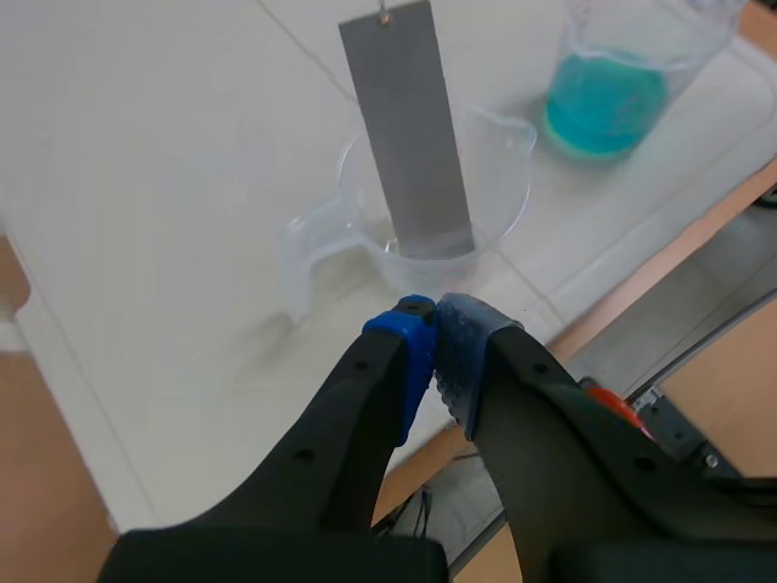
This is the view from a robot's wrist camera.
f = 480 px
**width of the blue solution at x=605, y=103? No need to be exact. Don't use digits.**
seven centimetres

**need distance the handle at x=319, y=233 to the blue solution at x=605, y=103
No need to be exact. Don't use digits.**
twenty centimetres

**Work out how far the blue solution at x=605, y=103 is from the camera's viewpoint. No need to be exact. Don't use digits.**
twenty-nine centimetres

